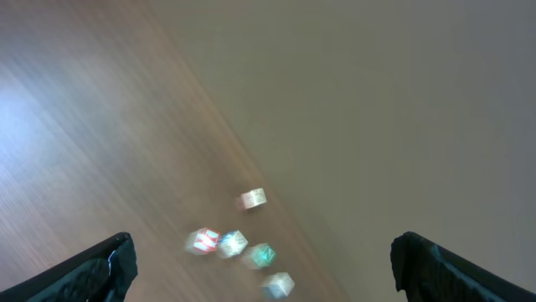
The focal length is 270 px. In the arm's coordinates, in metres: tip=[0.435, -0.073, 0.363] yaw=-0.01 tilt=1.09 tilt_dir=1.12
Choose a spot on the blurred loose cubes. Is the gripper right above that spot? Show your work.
Blurred loose cubes: pixel (233, 243)
Going straight down, the gripper lands at: (86, 277)
Offset right in the image ≈ 0.203 m
Offset up in the image ≈ 0.061 m
Image right, in the arm's axes = (cos(yaw), sin(yaw)) = (cos(-0.01), sin(-0.01)) = (1.000, -0.010)
Image up, in the arm's axes = (-sin(yaw), cos(yaw)) = (0.010, 1.000)
Move = offset right * image right + offset up * image up = 0.203 * (1.000, -0.010) + 0.061 * (0.010, 1.000) = (0.204, 0.059) m
Goal = tip + move = (0.435, -0.073) + (0.204, 0.059) = (0.639, -0.014) m
Distance to move = sqrt(0.204^2 + 0.059^2) = 0.212 m
Lined up (within 0.02 m)? 0.212 >= 0.02, so no
